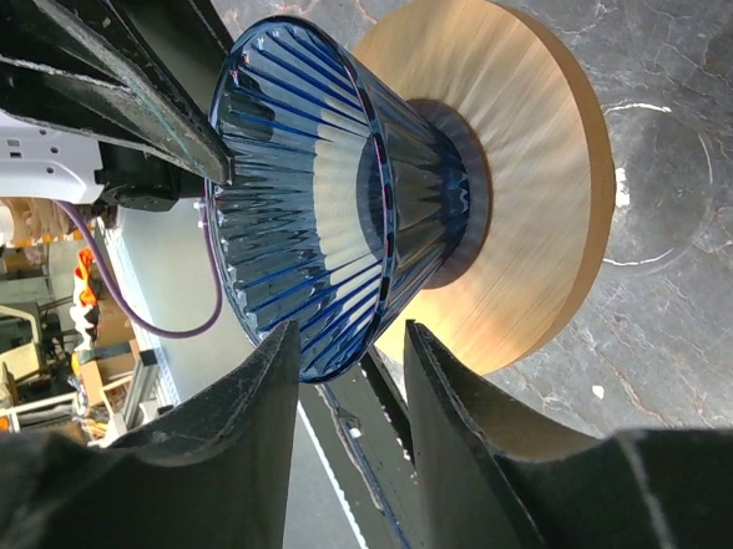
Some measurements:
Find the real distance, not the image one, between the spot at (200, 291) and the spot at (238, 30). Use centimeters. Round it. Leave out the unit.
34
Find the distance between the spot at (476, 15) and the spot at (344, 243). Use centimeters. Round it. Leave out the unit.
9
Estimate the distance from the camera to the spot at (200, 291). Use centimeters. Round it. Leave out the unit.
72
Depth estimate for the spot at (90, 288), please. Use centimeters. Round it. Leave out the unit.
282
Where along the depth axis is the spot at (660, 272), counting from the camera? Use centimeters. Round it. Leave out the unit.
26
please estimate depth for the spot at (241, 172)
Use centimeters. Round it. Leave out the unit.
18
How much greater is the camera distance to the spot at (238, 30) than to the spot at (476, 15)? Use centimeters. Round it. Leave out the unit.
40
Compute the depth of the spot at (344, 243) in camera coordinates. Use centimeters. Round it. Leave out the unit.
20
